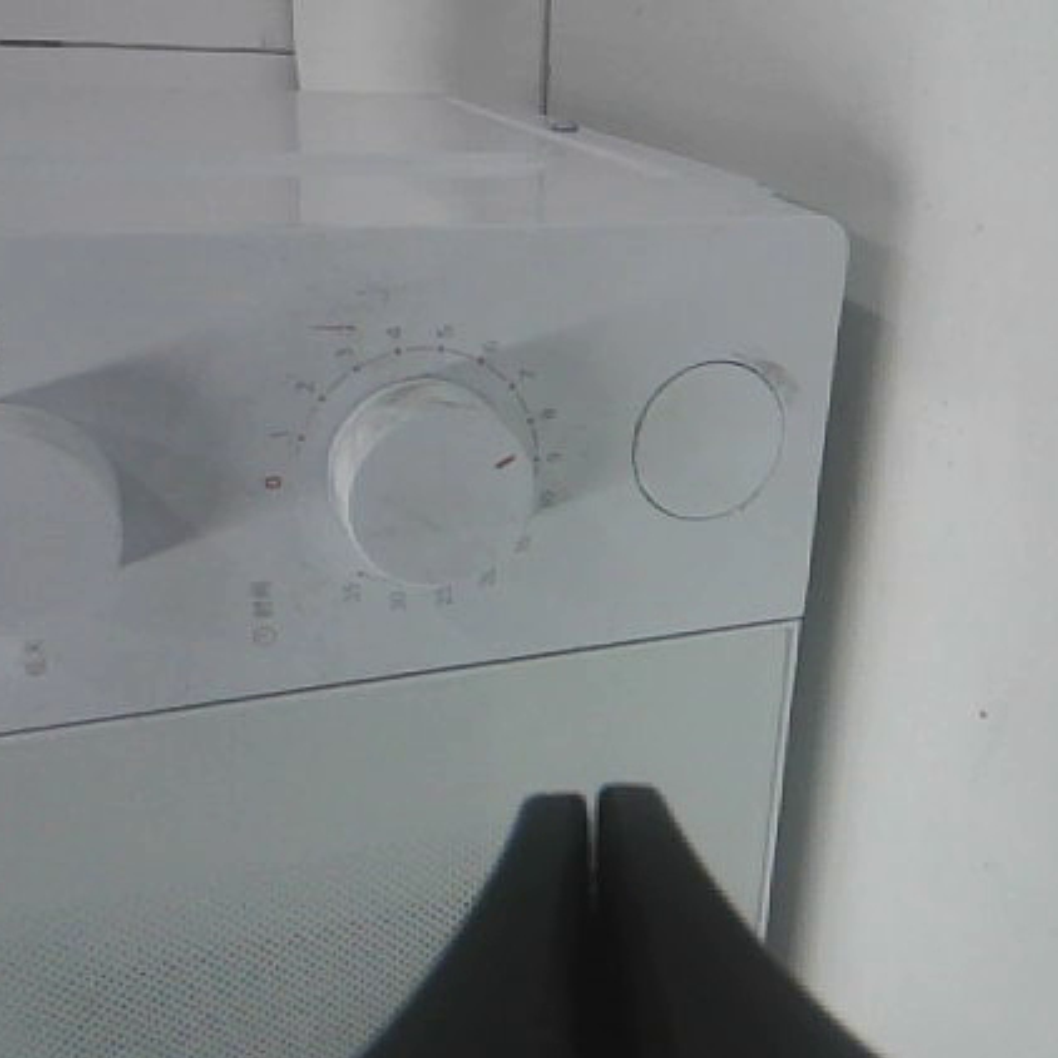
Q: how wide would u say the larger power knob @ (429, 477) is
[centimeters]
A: 3.6 centimeters
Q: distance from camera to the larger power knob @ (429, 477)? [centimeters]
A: 23.0 centimeters
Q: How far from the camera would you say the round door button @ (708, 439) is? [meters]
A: 0.266 meters
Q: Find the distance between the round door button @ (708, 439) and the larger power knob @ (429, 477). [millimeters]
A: 67 millimeters
